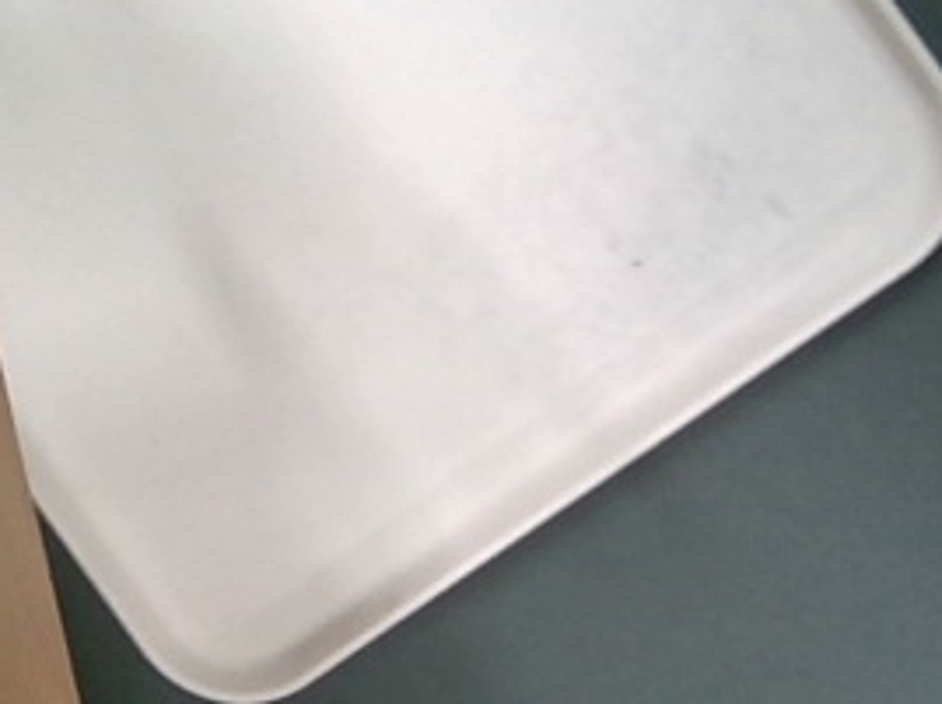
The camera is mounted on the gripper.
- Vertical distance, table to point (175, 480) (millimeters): 0
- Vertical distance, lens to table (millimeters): 375
